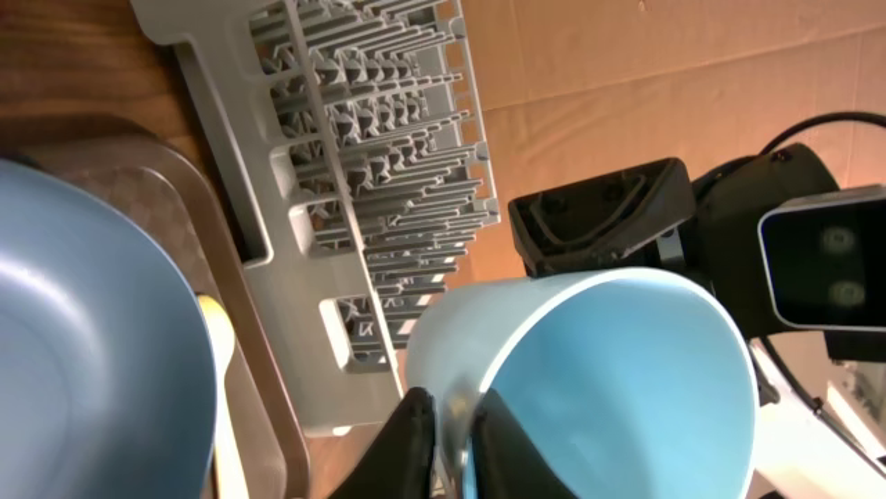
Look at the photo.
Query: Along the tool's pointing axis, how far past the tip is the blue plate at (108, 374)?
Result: 10 cm
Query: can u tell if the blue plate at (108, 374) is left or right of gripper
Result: Left
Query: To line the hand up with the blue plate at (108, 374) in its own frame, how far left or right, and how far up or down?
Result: Left 17 cm, down 8 cm
